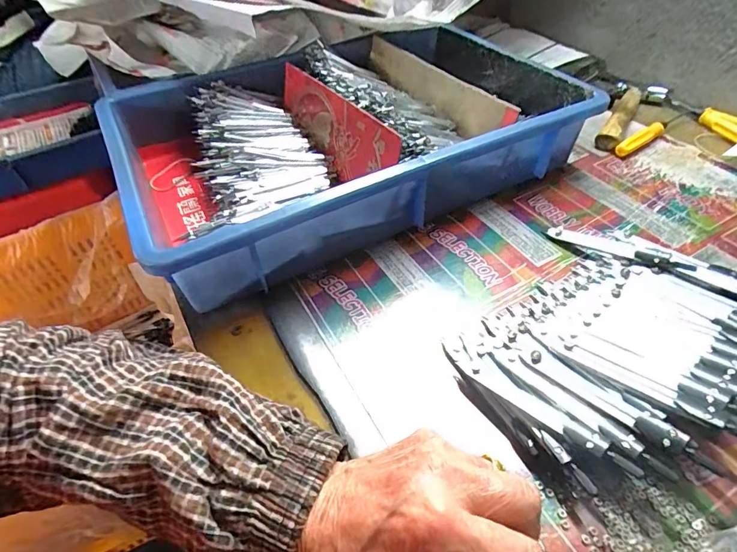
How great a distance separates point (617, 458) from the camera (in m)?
0.226

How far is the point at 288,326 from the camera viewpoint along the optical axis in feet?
1.079

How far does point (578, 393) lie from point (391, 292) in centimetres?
15.6

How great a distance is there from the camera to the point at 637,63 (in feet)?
1.825

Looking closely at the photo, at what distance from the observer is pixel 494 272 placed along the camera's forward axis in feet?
1.195

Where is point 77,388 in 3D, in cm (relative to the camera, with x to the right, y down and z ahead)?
(-15.0, 5.8, 22.2)

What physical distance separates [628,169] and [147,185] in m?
0.506

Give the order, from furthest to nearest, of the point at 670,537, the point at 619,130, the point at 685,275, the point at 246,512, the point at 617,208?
1. the point at 619,130
2. the point at 617,208
3. the point at 685,275
4. the point at 670,537
5. the point at 246,512

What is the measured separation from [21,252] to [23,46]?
2.477 ft

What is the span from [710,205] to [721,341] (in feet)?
0.693

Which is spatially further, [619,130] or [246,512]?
[619,130]

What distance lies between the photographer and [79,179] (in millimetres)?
759

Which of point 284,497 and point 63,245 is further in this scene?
point 63,245

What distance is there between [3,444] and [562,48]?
0.700 meters

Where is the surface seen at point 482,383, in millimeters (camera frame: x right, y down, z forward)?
(74, 69, 279)

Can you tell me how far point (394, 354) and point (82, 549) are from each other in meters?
0.526

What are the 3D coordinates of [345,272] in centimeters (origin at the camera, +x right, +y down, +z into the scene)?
(-2.0, -0.3, 36.8)

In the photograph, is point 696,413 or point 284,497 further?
point 696,413

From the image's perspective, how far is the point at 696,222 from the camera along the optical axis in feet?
1.292

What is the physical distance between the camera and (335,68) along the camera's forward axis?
0.467 meters

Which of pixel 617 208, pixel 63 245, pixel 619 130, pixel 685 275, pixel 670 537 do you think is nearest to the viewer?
pixel 670 537

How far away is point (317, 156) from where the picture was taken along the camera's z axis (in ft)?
1.470

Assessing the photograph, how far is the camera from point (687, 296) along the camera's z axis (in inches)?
12.07
